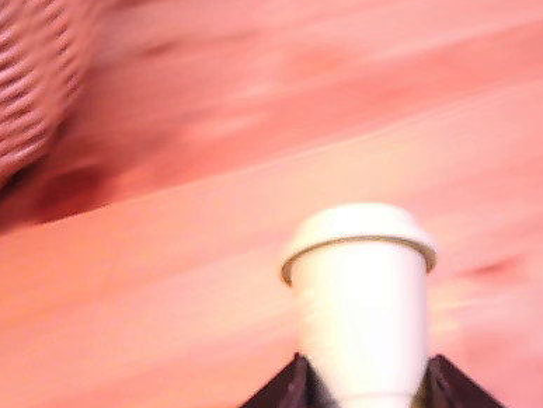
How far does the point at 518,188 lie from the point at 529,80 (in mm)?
81

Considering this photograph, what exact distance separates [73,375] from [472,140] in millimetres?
211

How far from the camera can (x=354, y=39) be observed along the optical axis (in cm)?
36.5

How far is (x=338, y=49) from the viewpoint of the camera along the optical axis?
360mm

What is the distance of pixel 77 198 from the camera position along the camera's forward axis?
29.6 centimetres

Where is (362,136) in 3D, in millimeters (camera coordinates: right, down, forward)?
(46, -34, 318)

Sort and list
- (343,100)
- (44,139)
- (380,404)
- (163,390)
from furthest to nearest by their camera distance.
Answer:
(343,100) > (44,139) > (163,390) > (380,404)

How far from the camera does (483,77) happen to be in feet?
1.130

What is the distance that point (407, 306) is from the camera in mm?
119

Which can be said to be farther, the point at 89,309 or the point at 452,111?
the point at 452,111

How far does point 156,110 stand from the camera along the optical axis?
331 mm

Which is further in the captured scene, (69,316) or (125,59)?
(125,59)

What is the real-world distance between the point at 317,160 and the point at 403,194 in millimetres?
45

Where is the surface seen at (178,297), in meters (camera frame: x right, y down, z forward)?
(-0.037, 0.038, 0.263)

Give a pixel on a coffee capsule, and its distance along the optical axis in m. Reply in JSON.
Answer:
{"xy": [361, 309], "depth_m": 0.116}

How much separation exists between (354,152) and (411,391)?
209mm

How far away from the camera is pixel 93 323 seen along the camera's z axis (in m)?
0.257

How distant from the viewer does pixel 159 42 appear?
0.364m
